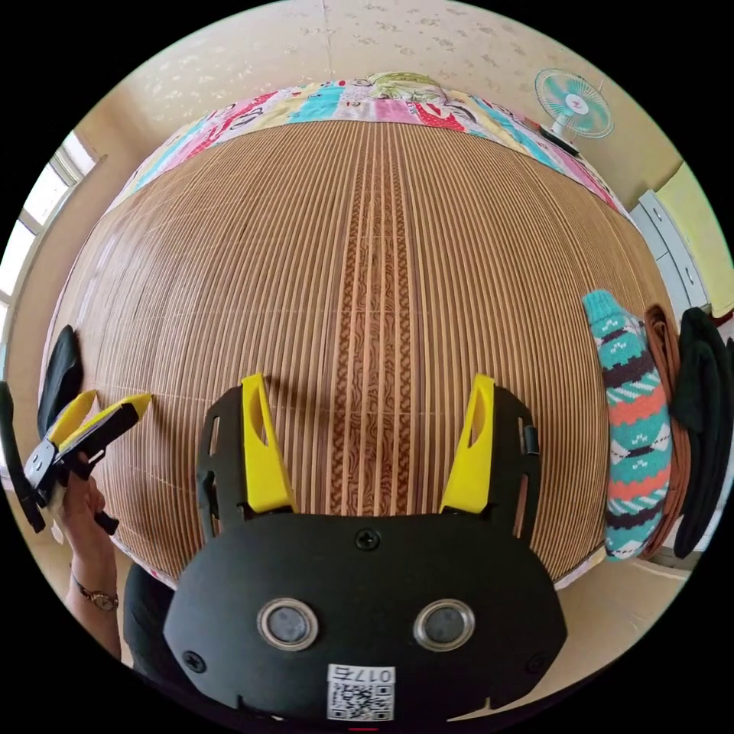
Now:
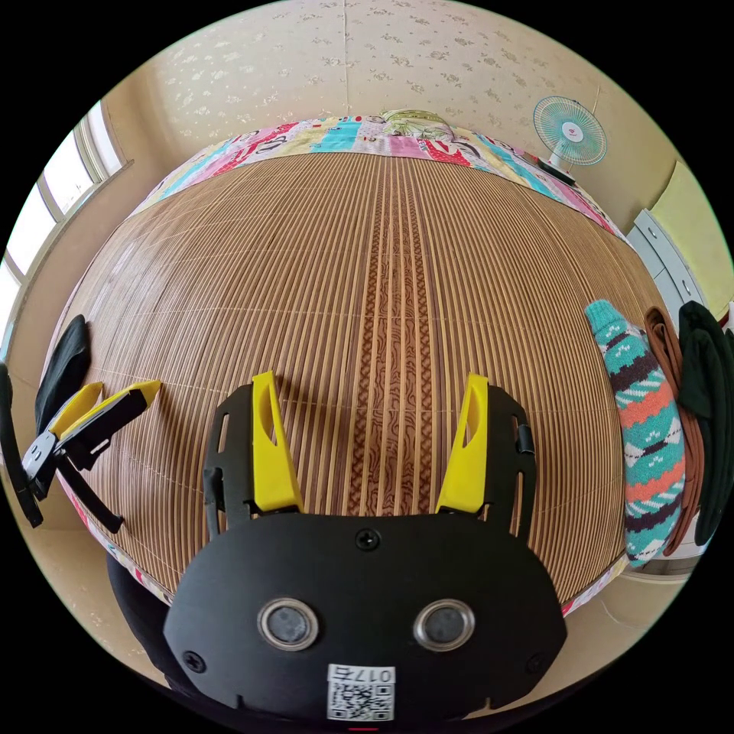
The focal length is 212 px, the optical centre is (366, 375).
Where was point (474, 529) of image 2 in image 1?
on the gripper
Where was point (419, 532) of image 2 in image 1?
on the gripper
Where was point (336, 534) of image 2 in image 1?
on the gripper
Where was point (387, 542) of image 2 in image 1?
on the gripper
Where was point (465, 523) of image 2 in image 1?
on the gripper
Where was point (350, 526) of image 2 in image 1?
on the gripper
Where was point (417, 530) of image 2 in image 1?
on the gripper
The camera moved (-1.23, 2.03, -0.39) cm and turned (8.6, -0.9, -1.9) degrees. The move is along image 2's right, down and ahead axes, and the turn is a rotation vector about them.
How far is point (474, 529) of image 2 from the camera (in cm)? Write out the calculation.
Same point in image 1: it moves with the camera, so can't triangulate
Depth ≈ 4.3 cm
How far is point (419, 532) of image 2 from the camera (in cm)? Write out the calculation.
Same point in image 1: it moves with the camera, so can't triangulate
Depth ≈ 4.5 cm
